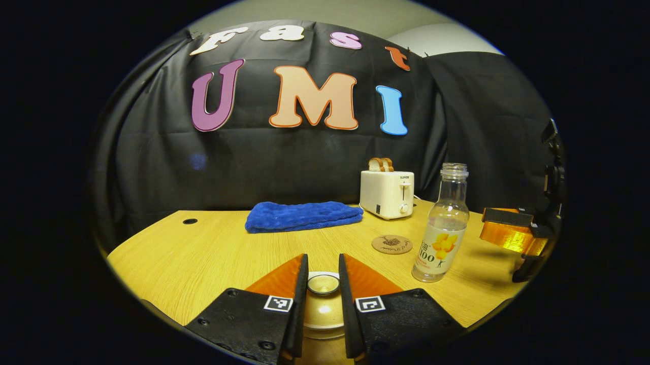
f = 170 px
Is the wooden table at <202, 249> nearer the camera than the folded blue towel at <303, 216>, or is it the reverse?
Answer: Looks like the wooden table.
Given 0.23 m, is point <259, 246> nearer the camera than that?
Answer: No
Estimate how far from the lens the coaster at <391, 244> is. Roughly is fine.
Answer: I'd say 30 cm.
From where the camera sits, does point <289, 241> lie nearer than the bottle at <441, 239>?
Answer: No
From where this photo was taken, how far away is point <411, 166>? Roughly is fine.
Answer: Roughly 71 cm.
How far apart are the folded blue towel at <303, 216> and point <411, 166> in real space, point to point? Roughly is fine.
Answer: ~59 cm
